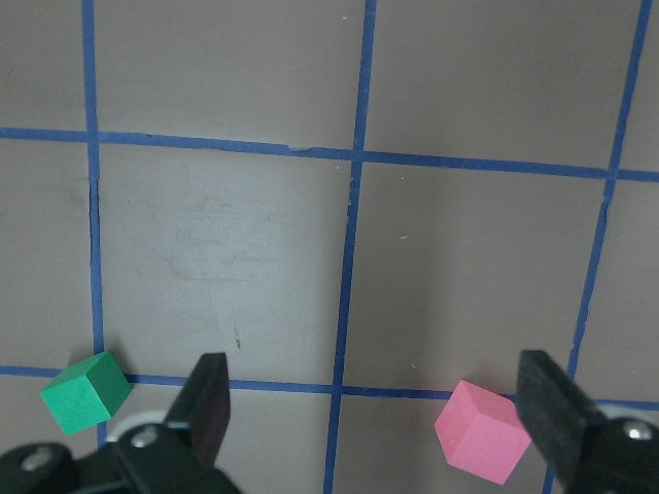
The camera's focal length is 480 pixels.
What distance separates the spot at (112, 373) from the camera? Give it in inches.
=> 18.2 in.
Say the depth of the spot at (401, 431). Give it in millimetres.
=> 501 mm.
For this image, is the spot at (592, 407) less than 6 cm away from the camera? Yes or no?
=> No.
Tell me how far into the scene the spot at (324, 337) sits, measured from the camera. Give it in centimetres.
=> 47.5 cm.
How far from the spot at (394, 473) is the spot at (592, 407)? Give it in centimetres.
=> 45.2 cm.
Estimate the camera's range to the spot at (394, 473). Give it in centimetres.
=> 51.2 cm.
